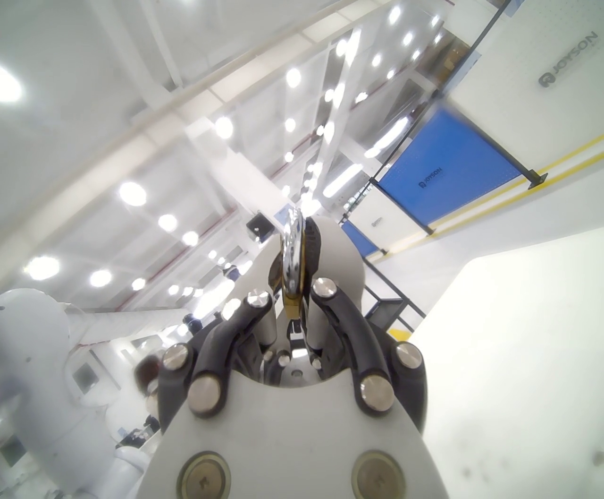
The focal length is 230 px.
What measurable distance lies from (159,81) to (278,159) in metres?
2.887

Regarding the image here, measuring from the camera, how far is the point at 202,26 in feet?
8.835

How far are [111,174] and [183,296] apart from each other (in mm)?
4640

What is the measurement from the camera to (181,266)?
5.712m

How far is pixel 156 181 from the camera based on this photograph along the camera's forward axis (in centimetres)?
375.1

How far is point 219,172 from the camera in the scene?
3632 millimetres

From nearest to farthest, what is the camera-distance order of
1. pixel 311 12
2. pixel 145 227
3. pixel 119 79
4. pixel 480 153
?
pixel 480 153, pixel 119 79, pixel 311 12, pixel 145 227

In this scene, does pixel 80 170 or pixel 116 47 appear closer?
pixel 116 47

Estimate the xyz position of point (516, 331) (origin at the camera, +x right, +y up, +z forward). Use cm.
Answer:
(34.6, -14.6, 33.6)

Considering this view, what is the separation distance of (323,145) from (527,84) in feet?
14.564

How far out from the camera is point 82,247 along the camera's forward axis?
364.0cm

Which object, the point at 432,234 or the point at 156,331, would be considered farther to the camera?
the point at 156,331

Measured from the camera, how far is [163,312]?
20.384ft

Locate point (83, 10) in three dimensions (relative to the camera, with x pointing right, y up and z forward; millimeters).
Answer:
(-2083, 2219, 1880)

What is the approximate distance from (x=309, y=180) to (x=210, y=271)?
387.7 cm

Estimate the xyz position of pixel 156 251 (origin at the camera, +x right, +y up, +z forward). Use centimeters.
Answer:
(-315.4, -27.0, 498.6)

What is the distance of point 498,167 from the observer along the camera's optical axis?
1.989m

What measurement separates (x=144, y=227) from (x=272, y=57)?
3684 millimetres

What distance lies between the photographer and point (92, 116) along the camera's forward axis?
8.579 feet

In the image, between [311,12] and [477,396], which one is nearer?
[477,396]

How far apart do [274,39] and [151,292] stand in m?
5.859

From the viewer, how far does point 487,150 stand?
76.81 inches

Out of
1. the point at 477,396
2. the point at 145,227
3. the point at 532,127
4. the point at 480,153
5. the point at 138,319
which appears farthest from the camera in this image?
the point at 138,319
